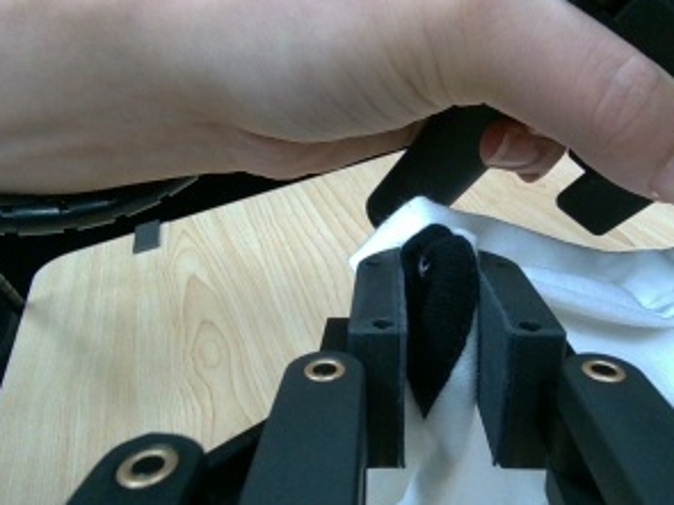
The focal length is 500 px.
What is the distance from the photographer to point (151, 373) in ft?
1.011

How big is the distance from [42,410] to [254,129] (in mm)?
273

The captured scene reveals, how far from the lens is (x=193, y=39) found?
97 millimetres

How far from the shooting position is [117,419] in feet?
0.934

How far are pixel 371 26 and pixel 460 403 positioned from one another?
67mm

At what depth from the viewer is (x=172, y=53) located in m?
0.099

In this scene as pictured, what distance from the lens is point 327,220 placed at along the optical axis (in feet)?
1.364

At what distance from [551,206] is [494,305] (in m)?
0.328

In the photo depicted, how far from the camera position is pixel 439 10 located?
0.082m

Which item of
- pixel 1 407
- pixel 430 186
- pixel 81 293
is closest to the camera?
pixel 430 186

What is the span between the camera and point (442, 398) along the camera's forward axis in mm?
84

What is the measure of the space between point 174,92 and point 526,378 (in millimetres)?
86

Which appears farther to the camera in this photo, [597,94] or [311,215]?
[311,215]

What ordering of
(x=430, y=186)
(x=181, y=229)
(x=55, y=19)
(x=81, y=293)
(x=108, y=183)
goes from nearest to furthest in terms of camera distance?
1. (x=55, y=19)
2. (x=108, y=183)
3. (x=430, y=186)
4. (x=81, y=293)
5. (x=181, y=229)

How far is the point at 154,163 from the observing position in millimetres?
122

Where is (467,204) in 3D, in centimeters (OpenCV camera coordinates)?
(10.6, -3.9, 39.5)

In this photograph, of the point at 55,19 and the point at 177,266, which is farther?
the point at 177,266

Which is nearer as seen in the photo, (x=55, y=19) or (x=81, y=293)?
(x=55, y=19)

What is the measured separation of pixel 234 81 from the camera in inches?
3.87

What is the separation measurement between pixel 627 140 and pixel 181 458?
8.6 cm

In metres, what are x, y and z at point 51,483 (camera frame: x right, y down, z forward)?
(-0.140, 0.115, 0.259)

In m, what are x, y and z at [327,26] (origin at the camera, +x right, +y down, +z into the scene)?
(-0.001, -0.040, 0.089)
